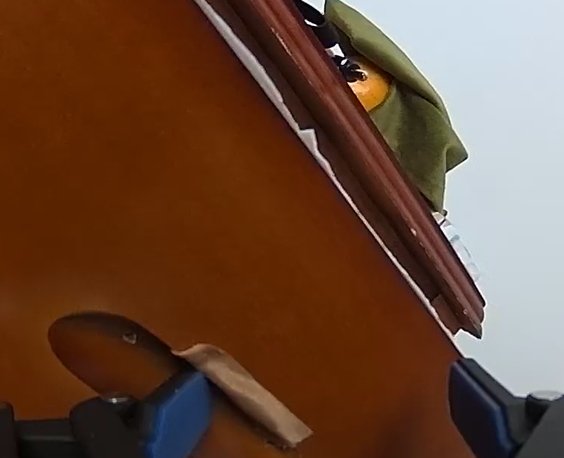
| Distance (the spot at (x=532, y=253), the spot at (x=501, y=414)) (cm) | 103.8 |
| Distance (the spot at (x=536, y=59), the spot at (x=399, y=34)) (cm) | 29.0 |
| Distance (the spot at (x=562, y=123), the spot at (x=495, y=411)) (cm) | 101.7 |
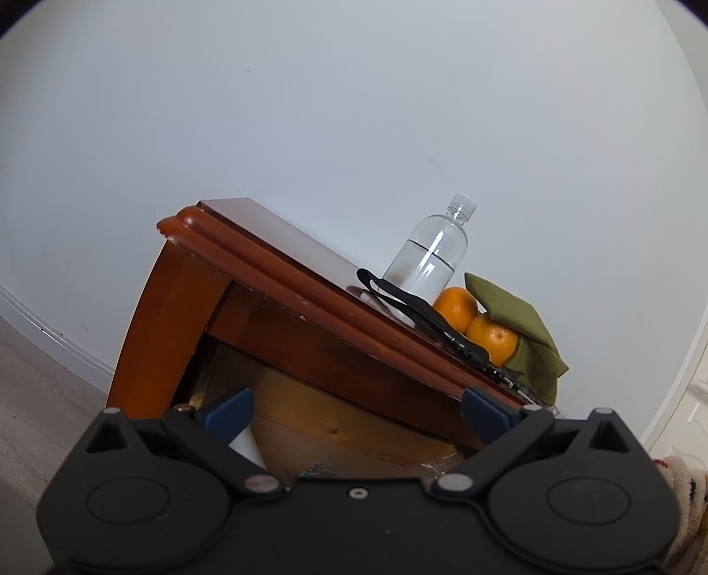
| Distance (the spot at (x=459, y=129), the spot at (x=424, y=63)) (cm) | 16.4 |
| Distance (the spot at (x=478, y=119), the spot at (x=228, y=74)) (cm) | 51.4 |
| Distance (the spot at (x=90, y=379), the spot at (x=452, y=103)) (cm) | 100.7 |
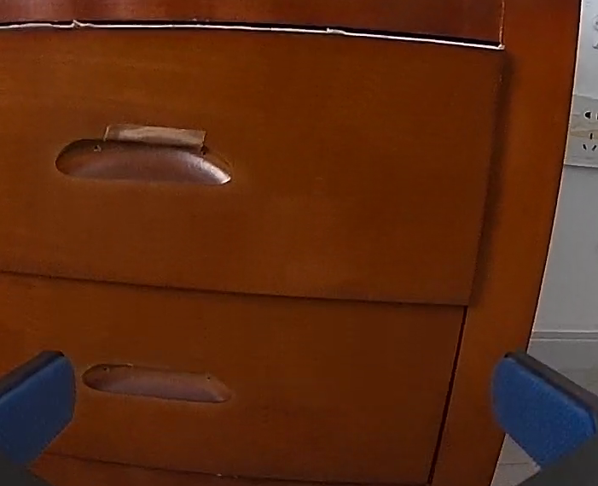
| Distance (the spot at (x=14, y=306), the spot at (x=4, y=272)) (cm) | 2.4 |
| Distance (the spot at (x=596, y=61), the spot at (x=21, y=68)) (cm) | 69.2 |
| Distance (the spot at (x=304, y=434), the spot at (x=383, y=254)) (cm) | 14.1 |
